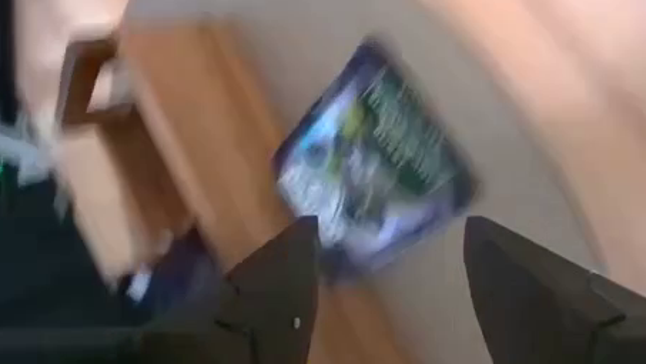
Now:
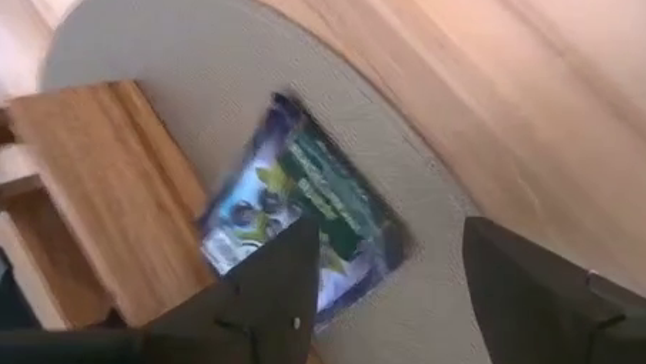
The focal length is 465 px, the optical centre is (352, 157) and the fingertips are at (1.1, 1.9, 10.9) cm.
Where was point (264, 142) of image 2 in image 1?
[344, 87]
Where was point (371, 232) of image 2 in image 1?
[438, 178]
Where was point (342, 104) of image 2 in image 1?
[428, 57]
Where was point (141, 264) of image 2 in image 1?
[222, 187]
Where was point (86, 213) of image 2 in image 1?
[178, 136]
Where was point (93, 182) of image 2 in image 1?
[186, 110]
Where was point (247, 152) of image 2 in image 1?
[328, 95]
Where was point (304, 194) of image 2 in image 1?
[376, 141]
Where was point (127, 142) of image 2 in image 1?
[215, 76]
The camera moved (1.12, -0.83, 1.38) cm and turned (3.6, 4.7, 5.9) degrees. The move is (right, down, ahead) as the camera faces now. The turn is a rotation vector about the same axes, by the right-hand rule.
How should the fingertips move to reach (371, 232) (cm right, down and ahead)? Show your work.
Match in image 1: (438, 178)
Lens distortion: small
Corrected for the turn = (438, 178) rotated by (-3.6, -4.7, -5.9) degrees = (403, 200)
Disparity in x = 403 - 371 = 32 px
Pixels from centre = 403 - 352 = 51 px
Depth = (focal length × move right - pixels from centre × move ahead) / disparity = (465 × 1.12 - 51 × 1.38) / 32 = (520.8 - 70.38) / 32 = 450.42 / 32 = 14.1 cm
Right of the camera = (x - centre x) × depth / focal length = (371 - 352) × 14.1 / 465 = 0.6 cm
Down from the camera = (y - centre y) × depth / focal length = (232 - 157) × 14.1 / 465 = 2.3 cm
Offset = (right, down, depth) - fingertips = (0.6, 2.3, 14.1) - (1.1, 1.9, 10.9) = (-0.5, 0.4, 3.2) cm
Between the fingers? no
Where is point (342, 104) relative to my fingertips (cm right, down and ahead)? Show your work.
Match in image 1: (428, 57)
Lens distortion: small
Corrected for the turn = (428, 57) rotated by (-3.6, -4.7, -5.9) degrees = (380, 83)
Disparity in x = 380 - 342 = 38 px
Pixels from centre = 380 - 352 = 28 px
Depth = (focal length × move right - pixels from centre × move ahead) / disparity = (465 × 1.12 - 28 × 1.38) / 38 = (520.8 - 38.64) / 38 = 482.16 / 38 = 12.7 cm
Right of the camera = (x - centre x) × depth / focal length = (342 - 352) × 12.7 / 465 = -0.3 cm
Down from the camera = (y - centre y) × depth / focal length = (104 - 157) × 12.7 / 465 = -1.4 cm
Offset = (right, down, depth) - fingertips = (-0.3, -1.4, 12.7) - (1.1, 1.9, 10.9) = (-1.4, -3.3, 1.8) cm
Between the fingers? no
